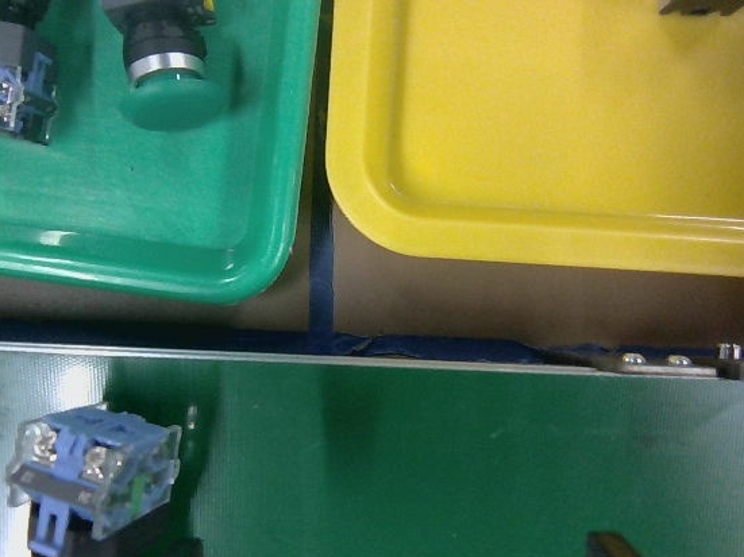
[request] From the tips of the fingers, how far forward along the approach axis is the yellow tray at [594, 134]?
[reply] Approximately 4.2 inches.
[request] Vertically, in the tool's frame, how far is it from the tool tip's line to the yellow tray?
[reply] 4.9 inches up relative to the gripper axis.
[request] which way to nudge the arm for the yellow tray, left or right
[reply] Hmm, right.
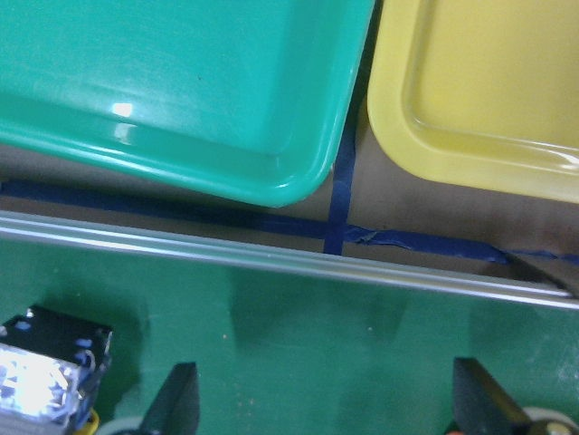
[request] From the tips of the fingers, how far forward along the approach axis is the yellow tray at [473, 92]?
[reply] Approximately 2.3 inches.
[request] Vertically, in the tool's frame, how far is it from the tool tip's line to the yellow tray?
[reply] 4.4 inches up relative to the gripper axis.
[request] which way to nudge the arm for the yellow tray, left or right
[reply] Hmm, right.
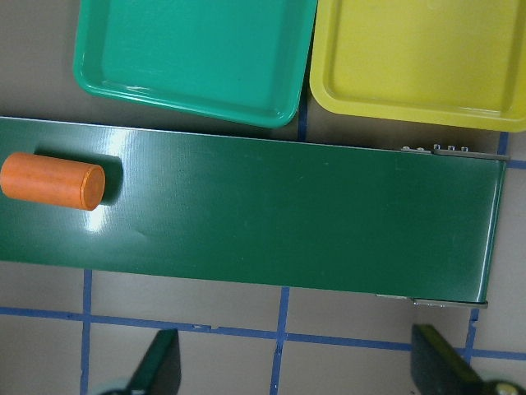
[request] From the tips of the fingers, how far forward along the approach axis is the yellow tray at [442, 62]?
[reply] Approximately 11.6 inches.
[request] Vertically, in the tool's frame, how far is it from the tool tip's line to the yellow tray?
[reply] 7.1 inches up relative to the gripper axis.
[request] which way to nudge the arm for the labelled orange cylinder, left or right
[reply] Hmm, left.
